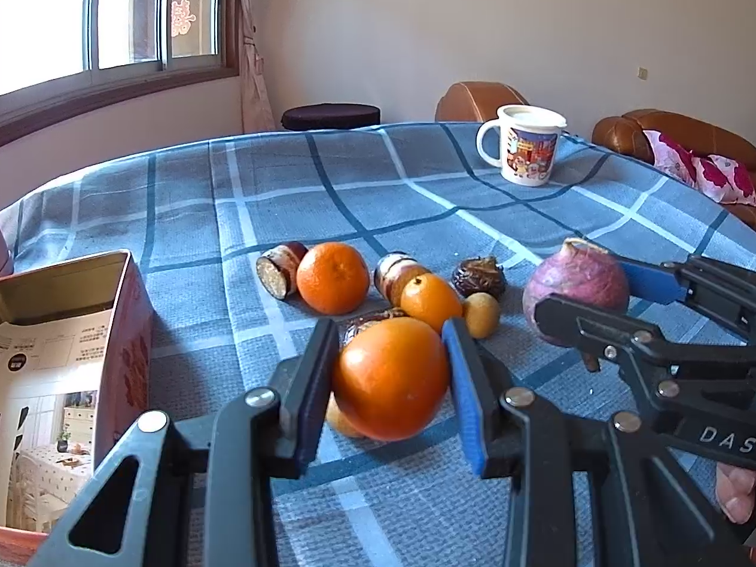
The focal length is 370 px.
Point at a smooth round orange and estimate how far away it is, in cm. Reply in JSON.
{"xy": [392, 375], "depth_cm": 9.2}
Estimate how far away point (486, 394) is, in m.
0.079
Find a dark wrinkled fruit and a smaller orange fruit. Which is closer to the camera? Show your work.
Dark wrinkled fruit: at (478, 275), depth ≈ 24.7 cm
Smaller orange fruit: at (428, 299), depth ≈ 20.5 cm
Depths: 20.5 < 24.7
Closer: smaller orange fruit
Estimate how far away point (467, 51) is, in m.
2.258
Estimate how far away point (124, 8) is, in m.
1.068
